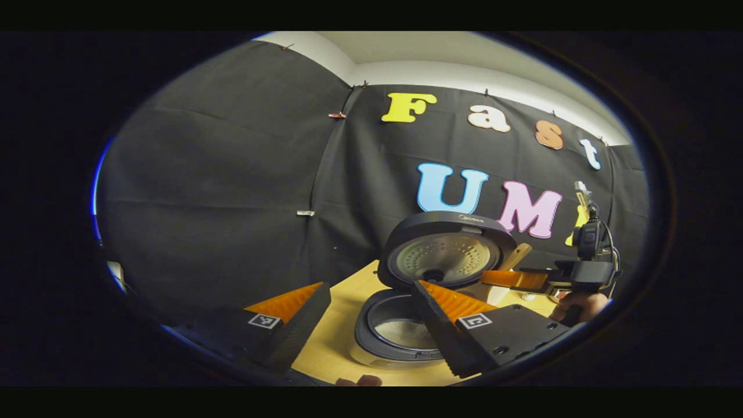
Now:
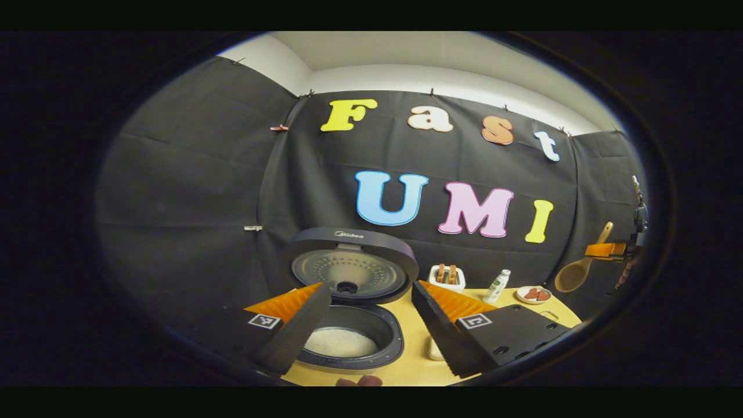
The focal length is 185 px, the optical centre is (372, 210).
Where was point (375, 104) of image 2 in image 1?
[434, 100]
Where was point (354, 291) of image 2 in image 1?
[441, 278]
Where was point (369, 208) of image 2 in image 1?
[430, 200]
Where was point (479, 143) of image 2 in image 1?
[534, 146]
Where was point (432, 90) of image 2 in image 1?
[486, 91]
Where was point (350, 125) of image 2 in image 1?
[412, 118]
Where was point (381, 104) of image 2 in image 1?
[440, 100]
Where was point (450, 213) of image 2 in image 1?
[505, 210]
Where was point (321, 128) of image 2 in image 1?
[382, 118]
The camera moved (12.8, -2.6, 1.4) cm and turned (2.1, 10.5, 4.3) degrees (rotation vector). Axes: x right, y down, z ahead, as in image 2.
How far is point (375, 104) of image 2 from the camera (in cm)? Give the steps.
Match in image 1: (434, 100)
Lens distortion: too large to triangulate
Estimated depth ~ 85.6 cm
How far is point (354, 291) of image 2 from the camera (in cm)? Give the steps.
Match in image 1: (441, 278)
Lens distortion: too large to triangulate
Estimated depth ~ 34.1 cm
